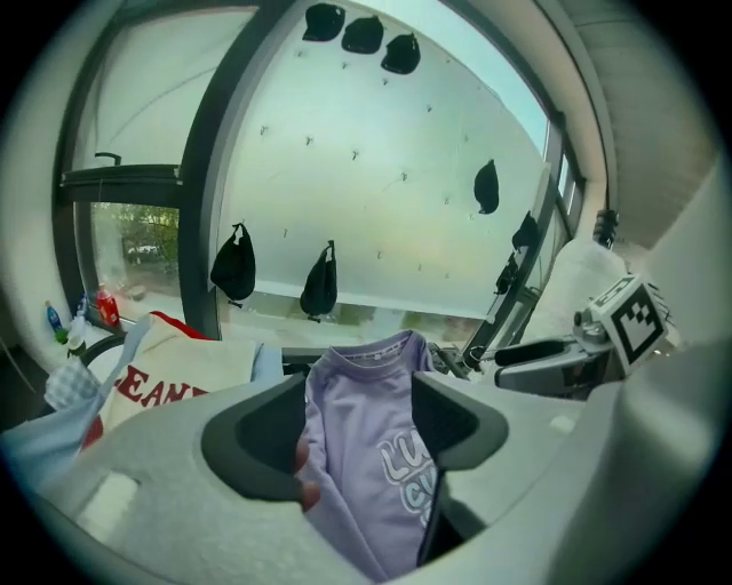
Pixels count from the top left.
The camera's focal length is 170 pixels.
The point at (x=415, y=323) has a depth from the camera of 934 mm.
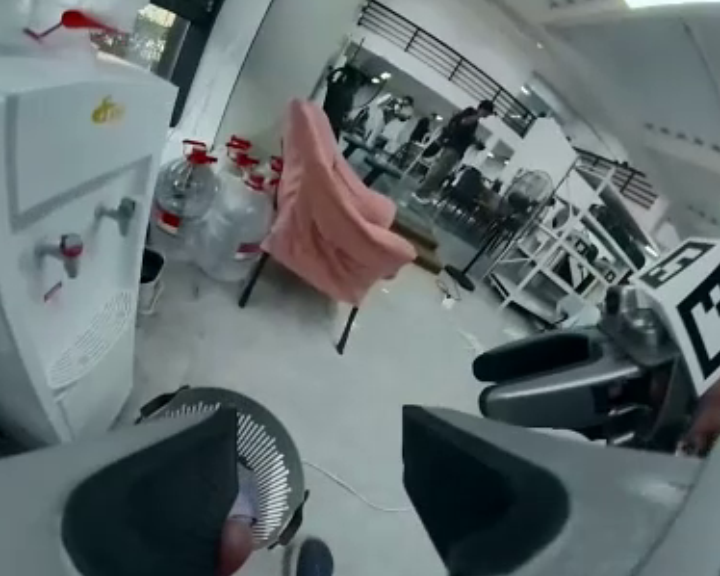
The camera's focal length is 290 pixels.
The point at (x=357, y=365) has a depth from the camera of 1332 mm.
